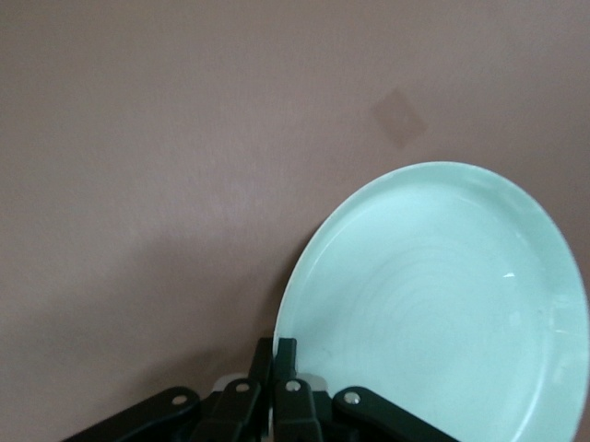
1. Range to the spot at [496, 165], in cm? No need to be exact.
20 centimetres
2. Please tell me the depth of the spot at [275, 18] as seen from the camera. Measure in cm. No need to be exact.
18 centimetres
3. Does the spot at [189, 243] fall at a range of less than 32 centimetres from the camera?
Yes
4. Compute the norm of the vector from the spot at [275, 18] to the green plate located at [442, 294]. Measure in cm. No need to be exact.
17 centimetres
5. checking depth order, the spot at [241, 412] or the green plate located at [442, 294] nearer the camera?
The spot at [241, 412]
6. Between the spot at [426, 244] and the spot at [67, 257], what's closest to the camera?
The spot at [67, 257]
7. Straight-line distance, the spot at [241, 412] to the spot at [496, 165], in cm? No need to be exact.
19 centimetres
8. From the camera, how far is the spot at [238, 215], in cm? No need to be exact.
17 centimetres
